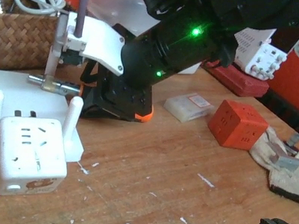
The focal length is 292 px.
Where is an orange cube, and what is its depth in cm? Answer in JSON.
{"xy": [236, 122], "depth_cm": 45.8}
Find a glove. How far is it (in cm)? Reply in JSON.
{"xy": [282, 166], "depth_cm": 47.2}
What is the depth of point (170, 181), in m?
0.371
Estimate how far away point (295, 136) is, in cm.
53.7
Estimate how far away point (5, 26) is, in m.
0.382
